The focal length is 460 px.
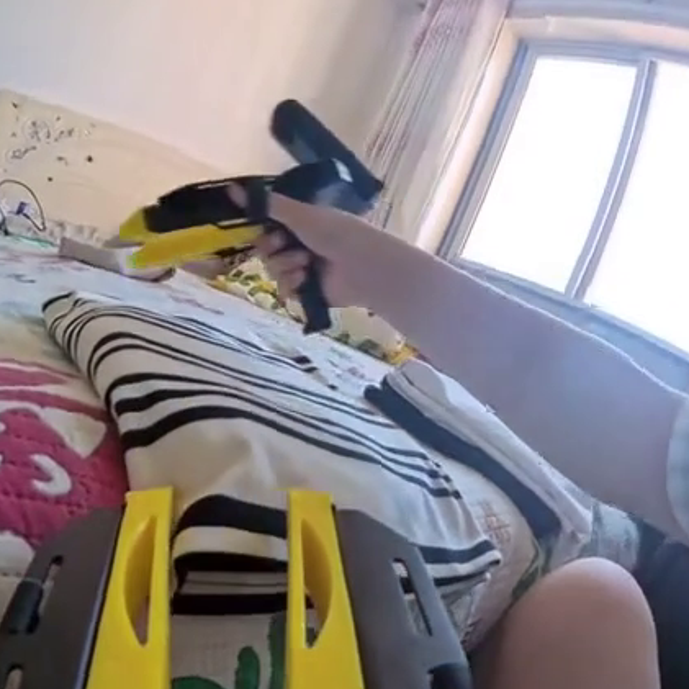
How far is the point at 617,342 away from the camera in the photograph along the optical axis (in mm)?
1673

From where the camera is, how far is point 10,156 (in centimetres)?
168.4

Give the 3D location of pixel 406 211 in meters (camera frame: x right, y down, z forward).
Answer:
(0.336, -0.694, 2.440)

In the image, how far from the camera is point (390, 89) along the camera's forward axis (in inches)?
108.16

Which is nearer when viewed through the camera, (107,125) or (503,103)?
(107,125)

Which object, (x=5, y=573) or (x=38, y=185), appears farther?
(x=38, y=185)

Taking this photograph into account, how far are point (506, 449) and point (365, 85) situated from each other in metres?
2.95

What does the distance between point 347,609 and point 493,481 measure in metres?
0.47

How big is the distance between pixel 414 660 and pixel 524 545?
1.347 ft

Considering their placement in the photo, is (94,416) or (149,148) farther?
(149,148)

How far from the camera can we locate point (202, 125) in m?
2.32

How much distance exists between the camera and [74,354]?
26.8 cm

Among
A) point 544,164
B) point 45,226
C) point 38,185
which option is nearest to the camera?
point 45,226

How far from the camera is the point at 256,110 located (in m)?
2.49

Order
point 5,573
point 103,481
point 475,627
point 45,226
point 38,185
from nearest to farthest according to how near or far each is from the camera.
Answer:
point 5,573, point 103,481, point 475,627, point 45,226, point 38,185

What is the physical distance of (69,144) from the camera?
6.130 ft

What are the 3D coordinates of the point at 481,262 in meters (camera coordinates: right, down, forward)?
(0.709, -0.438, 2.400)

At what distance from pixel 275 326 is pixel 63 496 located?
0.85 m

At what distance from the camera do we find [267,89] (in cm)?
249.1

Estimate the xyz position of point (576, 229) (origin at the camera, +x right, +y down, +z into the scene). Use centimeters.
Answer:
(109.2, -57.9, 208.7)

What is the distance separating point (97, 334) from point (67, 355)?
0.139ft

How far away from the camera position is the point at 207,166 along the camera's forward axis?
2.40 metres

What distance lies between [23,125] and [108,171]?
47.3 centimetres
